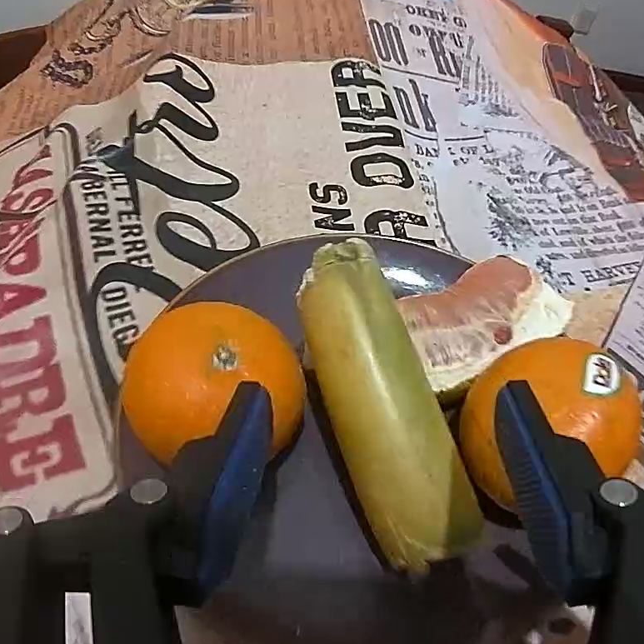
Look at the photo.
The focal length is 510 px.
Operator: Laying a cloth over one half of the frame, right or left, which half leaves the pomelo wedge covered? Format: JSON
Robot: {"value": "right"}
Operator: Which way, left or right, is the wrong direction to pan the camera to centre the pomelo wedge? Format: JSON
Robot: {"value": "left"}
